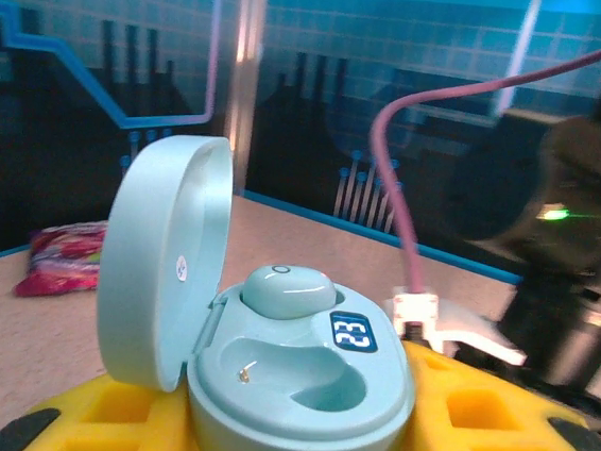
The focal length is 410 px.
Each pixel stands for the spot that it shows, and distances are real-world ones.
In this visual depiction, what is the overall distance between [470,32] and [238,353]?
738 millimetres

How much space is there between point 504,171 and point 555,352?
0.352ft

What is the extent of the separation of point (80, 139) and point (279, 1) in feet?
1.526

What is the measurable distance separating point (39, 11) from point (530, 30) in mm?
690

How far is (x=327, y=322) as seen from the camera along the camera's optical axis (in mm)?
85

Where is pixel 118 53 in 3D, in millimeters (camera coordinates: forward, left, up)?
(611, 275, 259)

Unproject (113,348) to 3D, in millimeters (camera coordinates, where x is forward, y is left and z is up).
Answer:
(55, 25, -16)

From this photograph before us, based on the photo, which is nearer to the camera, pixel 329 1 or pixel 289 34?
pixel 329 1

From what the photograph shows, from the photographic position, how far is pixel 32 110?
0.525 meters

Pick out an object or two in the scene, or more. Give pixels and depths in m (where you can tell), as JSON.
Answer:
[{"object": "light-blue charging case", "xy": [295, 389]}, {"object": "lid", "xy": [162, 267], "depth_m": 0.050}]

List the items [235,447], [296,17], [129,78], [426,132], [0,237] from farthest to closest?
[296,17] → [426,132] → [129,78] → [0,237] → [235,447]

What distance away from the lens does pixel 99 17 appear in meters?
0.568

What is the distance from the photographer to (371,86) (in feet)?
2.490

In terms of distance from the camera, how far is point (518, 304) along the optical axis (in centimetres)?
24.3

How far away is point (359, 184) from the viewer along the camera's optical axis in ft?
2.686

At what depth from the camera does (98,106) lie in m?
0.608

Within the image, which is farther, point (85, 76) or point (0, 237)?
point (85, 76)

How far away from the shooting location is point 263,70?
0.849 meters
